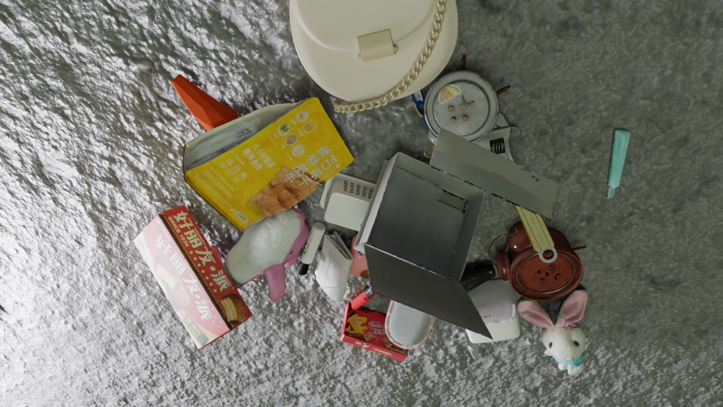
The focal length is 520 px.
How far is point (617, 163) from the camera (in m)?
0.798
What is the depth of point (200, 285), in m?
0.895
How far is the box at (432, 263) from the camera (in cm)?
72.1
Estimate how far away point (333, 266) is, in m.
0.926
